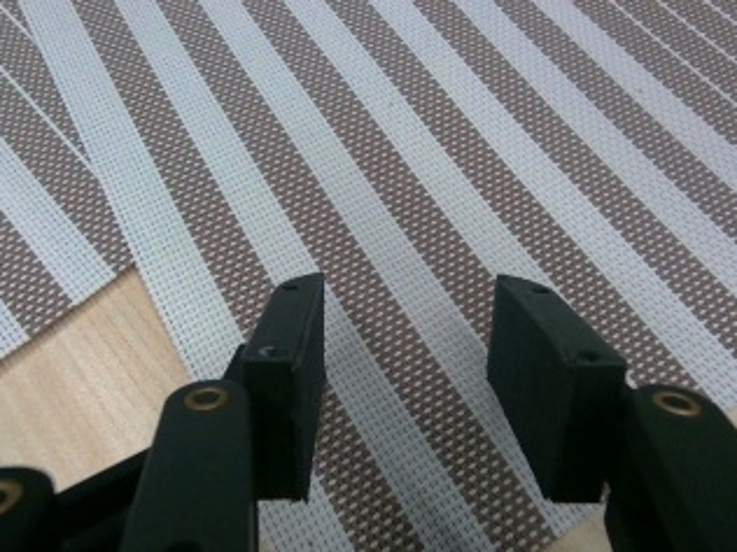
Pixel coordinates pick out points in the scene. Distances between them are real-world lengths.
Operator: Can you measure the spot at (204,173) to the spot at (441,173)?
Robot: 6.2cm
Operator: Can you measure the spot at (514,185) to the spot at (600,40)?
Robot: 6.3cm
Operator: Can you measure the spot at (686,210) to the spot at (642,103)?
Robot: 3.6cm
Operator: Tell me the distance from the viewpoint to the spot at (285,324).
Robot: 7.3cm
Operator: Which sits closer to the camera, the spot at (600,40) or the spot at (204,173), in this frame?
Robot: the spot at (204,173)
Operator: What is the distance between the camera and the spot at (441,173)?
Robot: 13.4cm
